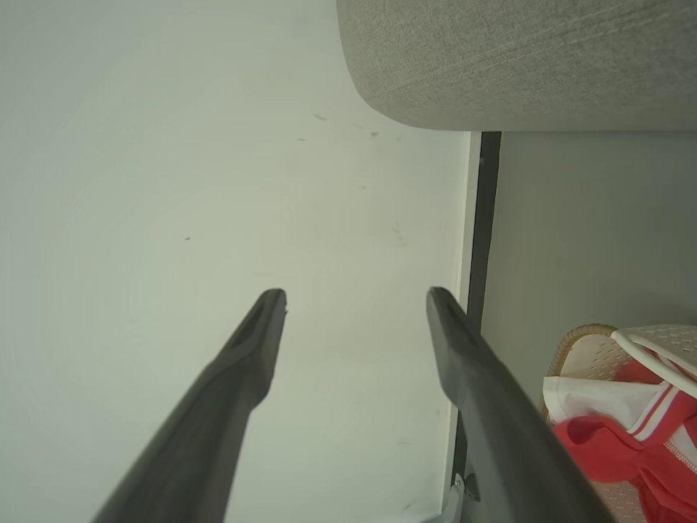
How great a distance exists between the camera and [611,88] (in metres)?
0.159

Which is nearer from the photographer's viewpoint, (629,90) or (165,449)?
(165,449)

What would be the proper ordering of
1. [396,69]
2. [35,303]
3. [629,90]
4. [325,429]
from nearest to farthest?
1. [629,90]
2. [396,69]
3. [35,303]
4. [325,429]

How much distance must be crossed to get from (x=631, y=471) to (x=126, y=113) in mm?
837

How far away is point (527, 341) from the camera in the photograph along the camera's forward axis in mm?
661

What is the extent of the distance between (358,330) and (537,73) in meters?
0.637

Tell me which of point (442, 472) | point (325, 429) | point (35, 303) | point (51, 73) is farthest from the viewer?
point (442, 472)

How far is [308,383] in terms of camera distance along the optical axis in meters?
0.788

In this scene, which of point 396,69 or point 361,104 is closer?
point 396,69

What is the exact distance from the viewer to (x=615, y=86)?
156 mm

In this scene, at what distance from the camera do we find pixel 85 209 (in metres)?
0.586

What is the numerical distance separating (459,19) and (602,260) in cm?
44.1

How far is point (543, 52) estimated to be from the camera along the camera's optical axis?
164 millimetres

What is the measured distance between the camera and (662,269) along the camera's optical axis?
40.0 cm

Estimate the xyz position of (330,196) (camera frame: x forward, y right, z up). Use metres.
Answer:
(0.651, -0.031, 0.117)

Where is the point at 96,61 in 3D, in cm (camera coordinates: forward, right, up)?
(52.5, -35.8, 28.5)

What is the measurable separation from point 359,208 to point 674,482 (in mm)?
579

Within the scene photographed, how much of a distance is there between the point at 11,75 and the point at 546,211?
2.726 ft

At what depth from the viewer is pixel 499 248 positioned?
2.354ft

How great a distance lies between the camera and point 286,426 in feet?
2.694

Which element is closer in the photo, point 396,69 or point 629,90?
point 629,90

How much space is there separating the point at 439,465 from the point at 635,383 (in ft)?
2.573

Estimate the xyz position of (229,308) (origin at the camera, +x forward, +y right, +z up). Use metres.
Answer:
(0.694, -0.233, -0.093)
